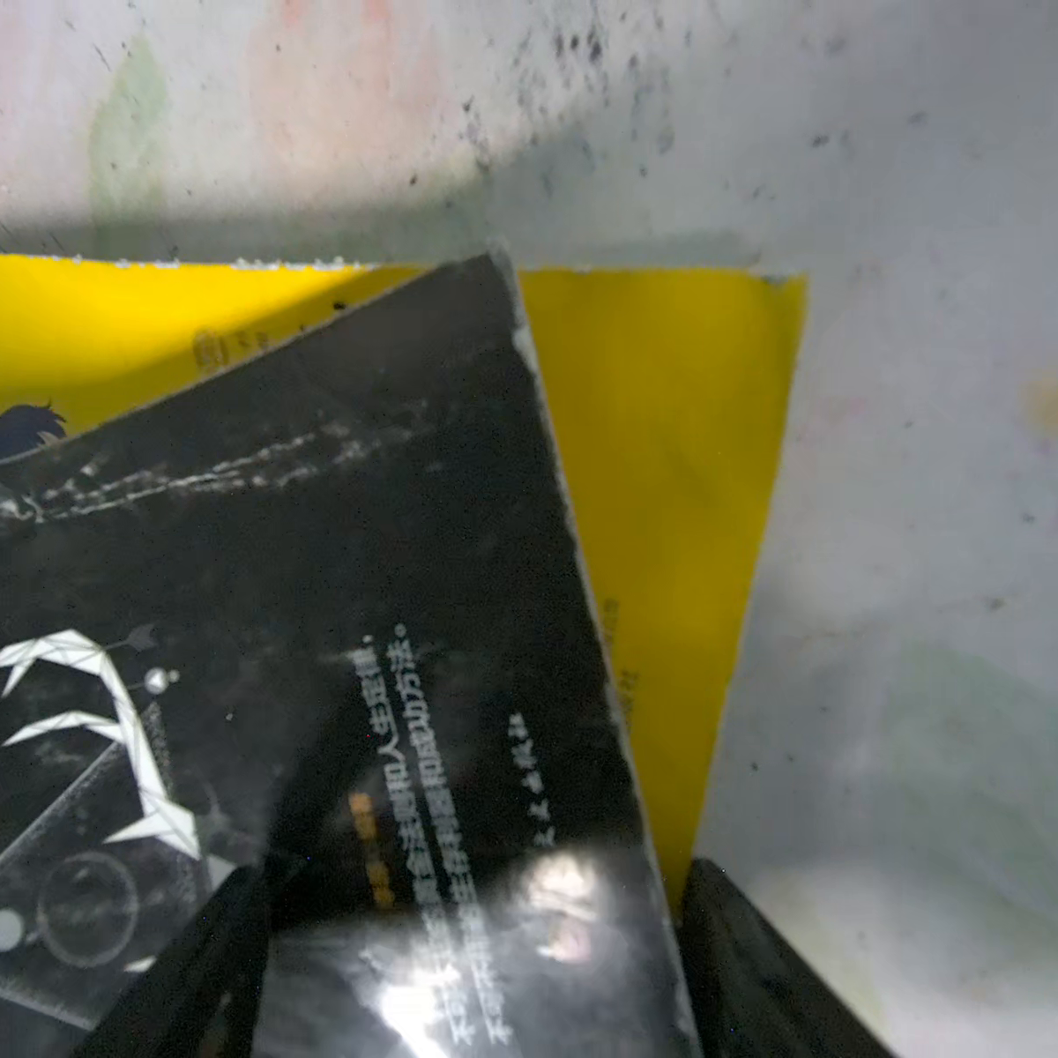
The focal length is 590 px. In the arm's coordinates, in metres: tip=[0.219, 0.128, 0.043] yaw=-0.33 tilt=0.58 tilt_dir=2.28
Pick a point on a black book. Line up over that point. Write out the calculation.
Black book: pixel (243, 595)
Spot straight below the gripper: (456, 891)
Error right in the image ≈ -0.027 m
Error up in the image ≈ 0.045 m
Image right, in the arm's axes = (cos(yaw), sin(yaw)) = (cos(-0.33), sin(-0.33)) = (0.946, -0.324)
Image up, in the arm's axes = (-sin(yaw), cos(yaw)) = (0.324, 0.946)
Move = error right × image right + error up × image up = -0.027 × (0.946, -0.324) + 0.045 × (0.324, 0.946) = (-0.011, 0.051) m
New position = tip + move = (0.219, 0.128) + (-0.011, 0.051) = (0.208, 0.179) m
Length of the move = √((-0.011)² + 0.051²) = 0.052 m
Lined up before moving (within 0.02 m)? 0.052 ≥ 0.02, so no
